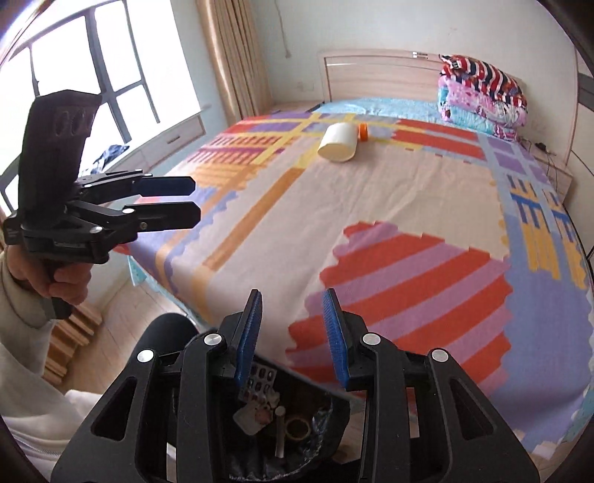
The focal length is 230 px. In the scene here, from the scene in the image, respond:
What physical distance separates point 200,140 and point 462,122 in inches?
74.91

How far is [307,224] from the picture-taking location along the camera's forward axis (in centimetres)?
24.6

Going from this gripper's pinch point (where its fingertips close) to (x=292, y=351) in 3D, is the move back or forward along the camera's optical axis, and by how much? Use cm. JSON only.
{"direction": "forward", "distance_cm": 4.4}

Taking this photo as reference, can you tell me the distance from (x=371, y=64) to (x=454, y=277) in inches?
78.27

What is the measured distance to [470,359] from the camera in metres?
0.12

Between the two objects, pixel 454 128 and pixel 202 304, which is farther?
pixel 454 128

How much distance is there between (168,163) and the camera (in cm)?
138.3

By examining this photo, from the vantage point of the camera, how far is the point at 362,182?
0.28m

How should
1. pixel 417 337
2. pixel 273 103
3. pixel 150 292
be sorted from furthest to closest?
1. pixel 273 103
2. pixel 150 292
3. pixel 417 337

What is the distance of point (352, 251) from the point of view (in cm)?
20.8

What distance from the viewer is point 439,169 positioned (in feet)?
0.89

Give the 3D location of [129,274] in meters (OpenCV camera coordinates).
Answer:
(-1.201, 0.229, 1.300)

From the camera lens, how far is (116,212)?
104mm

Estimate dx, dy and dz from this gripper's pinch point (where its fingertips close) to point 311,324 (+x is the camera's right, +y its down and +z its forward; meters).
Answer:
(0.010, 0.027, 0.039)

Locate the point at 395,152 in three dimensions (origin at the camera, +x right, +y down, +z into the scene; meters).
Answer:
(0.157, -0.144, 0.319)

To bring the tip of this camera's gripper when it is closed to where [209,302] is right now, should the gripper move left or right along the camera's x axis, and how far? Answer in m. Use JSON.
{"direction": "left", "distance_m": 0.090}

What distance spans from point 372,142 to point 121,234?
0.38 m

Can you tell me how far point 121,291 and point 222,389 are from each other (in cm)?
168.2

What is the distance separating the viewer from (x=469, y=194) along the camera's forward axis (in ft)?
0.74

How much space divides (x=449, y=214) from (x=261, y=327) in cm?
22.6

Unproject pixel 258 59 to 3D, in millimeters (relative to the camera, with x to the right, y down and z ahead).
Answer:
(-359, -1721, 1613)

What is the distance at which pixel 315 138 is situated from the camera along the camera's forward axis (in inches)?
15.71

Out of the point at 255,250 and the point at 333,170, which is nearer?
the point at 255,250

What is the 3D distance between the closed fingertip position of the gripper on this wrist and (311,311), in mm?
51

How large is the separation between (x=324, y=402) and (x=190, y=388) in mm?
225

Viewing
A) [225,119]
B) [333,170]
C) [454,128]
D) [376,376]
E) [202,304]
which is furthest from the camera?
[225,119]

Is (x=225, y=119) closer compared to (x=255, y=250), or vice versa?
(x=255, y=250)
